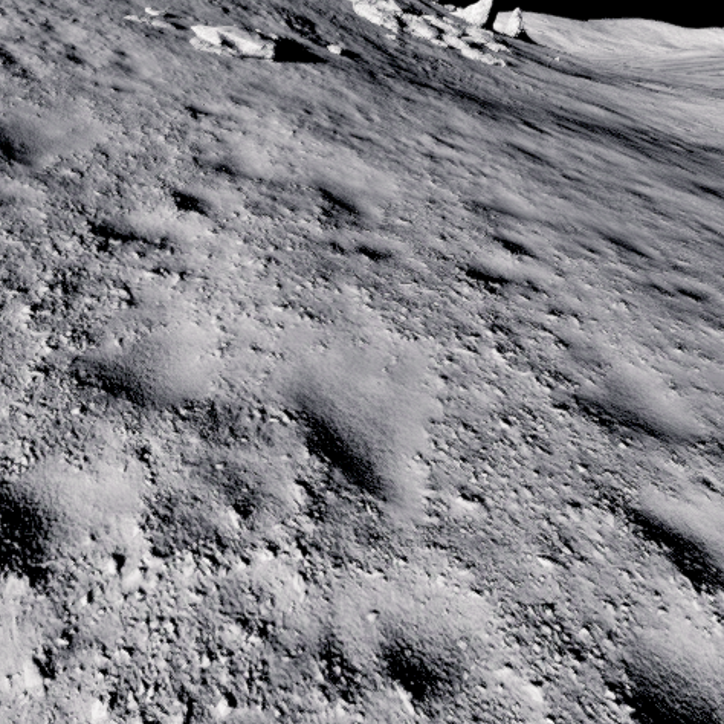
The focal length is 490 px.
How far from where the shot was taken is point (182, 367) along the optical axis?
392cm

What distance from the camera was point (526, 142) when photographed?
35.5 ft

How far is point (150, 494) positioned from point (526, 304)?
4076mm

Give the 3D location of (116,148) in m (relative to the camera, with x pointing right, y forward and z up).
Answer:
(-3.37, 6.58, 2.95)

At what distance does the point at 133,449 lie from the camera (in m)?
3.35

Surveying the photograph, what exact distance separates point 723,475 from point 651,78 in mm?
32364

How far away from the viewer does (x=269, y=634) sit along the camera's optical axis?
2.66m

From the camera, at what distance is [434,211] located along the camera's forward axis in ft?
22.3

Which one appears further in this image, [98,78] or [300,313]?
[98,78]

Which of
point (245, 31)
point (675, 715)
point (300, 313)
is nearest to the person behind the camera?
point (675, 715)

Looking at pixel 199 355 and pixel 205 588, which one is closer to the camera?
pixel 205 588

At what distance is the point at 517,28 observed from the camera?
37.5 m

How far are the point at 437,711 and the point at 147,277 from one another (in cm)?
414

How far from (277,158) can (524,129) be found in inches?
300

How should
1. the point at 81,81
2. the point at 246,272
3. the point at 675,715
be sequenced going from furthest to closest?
the point at 81,81 > the point at 246,272 > the point at 675,715

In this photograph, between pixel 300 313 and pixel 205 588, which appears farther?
pixel 300 313

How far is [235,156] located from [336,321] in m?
4.01

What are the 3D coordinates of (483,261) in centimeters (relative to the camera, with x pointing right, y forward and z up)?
(149, 590, 124)

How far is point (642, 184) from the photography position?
32.6 feet

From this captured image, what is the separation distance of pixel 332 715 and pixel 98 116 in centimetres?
810

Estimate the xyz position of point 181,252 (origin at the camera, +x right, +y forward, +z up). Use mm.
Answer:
(-1887, 5065, 1155)

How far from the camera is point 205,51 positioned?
10759 millimetres

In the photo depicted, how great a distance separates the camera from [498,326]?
494 centimetres
